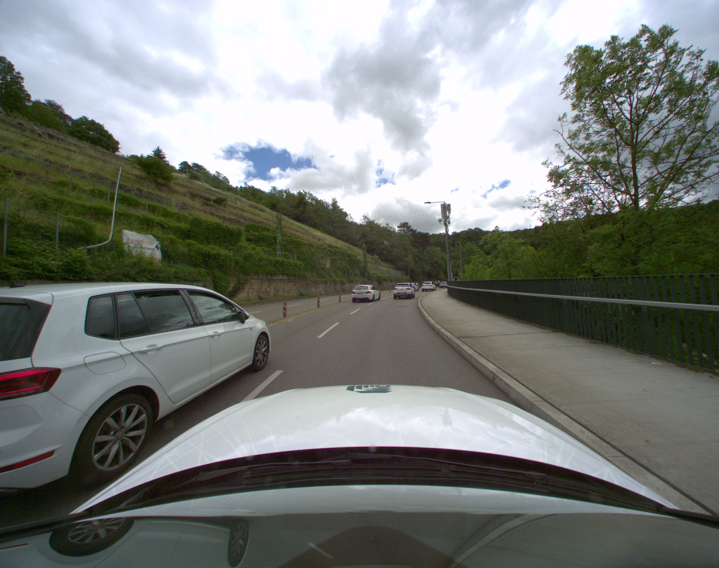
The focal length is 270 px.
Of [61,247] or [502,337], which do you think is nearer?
[502,337]

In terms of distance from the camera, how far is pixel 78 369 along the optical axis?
1943 mm

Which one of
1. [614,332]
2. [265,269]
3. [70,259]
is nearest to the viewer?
[614,332]

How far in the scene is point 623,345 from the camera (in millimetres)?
4808

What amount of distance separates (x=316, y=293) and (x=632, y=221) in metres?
30.6

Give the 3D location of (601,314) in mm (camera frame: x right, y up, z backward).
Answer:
(4790, -592, -5254)

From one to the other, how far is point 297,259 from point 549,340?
31496mm

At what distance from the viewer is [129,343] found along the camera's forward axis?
240cm

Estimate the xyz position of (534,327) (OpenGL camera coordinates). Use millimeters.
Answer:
(4616, -1140, -7044)

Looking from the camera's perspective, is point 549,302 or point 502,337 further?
point 549,302

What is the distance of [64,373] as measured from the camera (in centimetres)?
187

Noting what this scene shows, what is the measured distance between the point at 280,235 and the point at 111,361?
89.8 feet

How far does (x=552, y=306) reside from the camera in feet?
22.2

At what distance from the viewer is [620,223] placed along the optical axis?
7090mm

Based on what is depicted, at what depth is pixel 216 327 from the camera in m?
3.70

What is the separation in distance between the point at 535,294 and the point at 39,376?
28.5 ft

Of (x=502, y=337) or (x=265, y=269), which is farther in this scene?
(x=265, y=269)

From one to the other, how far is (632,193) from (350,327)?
26.8 ft

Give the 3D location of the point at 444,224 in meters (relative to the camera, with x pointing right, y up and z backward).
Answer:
(9.22, 6.44, -29.22)

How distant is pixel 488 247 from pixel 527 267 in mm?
4593

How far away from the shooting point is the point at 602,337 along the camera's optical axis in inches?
207

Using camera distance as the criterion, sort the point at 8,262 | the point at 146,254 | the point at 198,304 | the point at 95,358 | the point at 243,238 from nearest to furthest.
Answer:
the point at 95,358, the point at 198,304, the point at 8,262, the point at 146,254, the point at 243,238

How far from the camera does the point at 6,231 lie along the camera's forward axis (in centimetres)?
941
